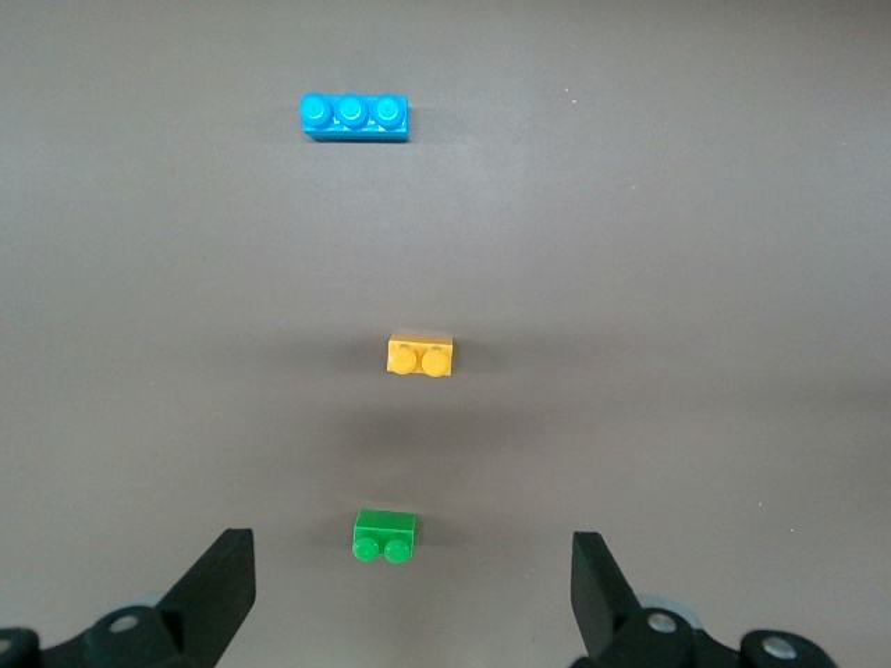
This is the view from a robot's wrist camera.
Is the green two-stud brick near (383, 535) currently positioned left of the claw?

yes

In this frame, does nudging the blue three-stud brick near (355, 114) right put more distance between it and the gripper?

no

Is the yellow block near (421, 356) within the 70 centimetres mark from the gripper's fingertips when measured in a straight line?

yes

